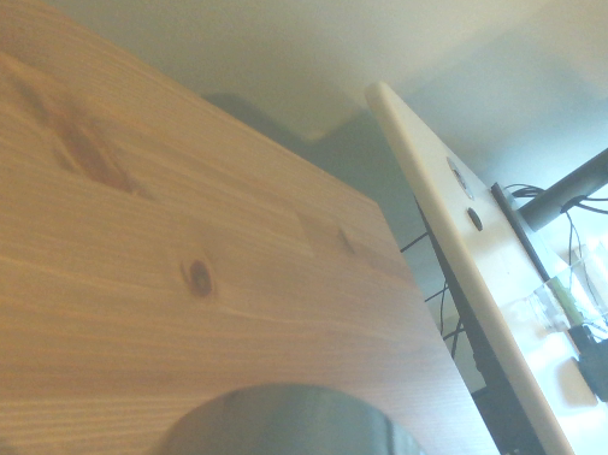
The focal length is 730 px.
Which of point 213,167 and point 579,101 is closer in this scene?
point 213,167

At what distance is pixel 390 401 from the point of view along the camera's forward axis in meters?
0.388

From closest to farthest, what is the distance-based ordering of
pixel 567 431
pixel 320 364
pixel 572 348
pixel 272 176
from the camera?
pixel 320 364
pixel 272 176
pixel 567 431
pixel 572 348

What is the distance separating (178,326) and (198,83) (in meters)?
0.603

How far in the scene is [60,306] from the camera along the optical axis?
21.0 cm

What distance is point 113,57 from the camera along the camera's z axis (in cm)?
32.5

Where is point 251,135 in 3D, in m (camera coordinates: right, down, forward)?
(-0.031, -0.053, 0.423)

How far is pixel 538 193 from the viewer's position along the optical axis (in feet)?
4.456

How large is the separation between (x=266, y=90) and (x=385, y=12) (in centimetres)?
16.3

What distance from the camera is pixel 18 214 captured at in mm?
216

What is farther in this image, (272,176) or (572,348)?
(572,348)

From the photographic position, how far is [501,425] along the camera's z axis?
73.1 centimetres

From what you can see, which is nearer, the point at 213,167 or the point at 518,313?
the point at 213,167

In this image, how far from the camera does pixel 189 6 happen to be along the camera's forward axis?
730 millimetres

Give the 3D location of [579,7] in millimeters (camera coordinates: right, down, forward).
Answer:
(359, -286, 960)

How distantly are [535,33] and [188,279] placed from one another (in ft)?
2.700

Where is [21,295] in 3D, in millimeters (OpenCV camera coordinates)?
(-76, 18, 199)

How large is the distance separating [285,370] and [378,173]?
2.741 ft

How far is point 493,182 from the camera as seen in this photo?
4.215 ft

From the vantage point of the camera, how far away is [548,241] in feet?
4.644

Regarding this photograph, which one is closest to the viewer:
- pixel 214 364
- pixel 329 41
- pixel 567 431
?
pixel 214 364

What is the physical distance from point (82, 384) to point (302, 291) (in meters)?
0.176

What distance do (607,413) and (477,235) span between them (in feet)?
1.258
